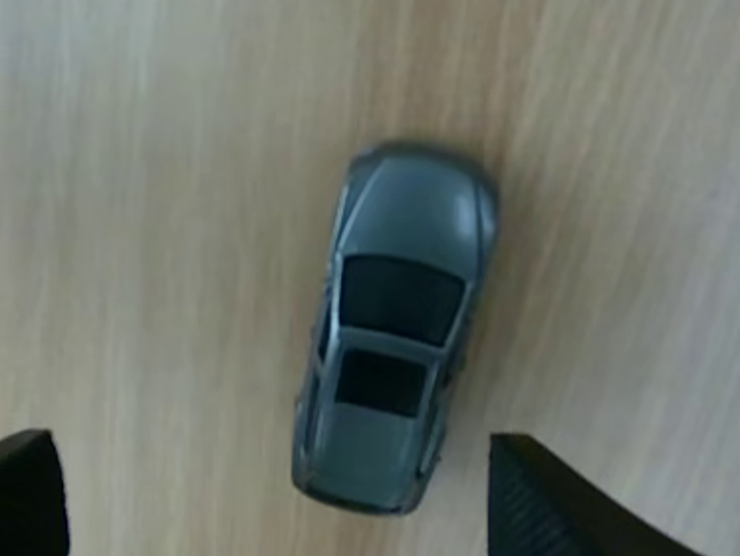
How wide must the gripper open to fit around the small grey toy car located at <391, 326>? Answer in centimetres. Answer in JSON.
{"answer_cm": 2.4}
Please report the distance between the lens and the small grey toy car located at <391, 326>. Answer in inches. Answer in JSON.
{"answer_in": 4.9}
